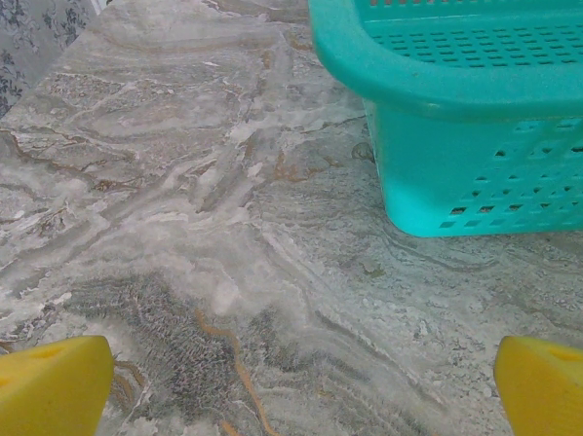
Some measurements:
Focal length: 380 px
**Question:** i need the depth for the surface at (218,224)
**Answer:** Estimated at 18.9 cm.

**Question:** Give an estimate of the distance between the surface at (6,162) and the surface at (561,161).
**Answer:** The distance is about 27.4 cm.

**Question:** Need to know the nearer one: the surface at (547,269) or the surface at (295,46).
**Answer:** I'd say the surface at (547,269).

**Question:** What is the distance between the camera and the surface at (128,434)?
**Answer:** About 13.6 cm from the camera.

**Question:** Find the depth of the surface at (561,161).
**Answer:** That's 11.4 cm.

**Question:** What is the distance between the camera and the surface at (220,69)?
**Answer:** The camera is 26.9 cm from the surface at (220,69).

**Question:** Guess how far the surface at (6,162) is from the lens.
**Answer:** It's 22.5 cm away.

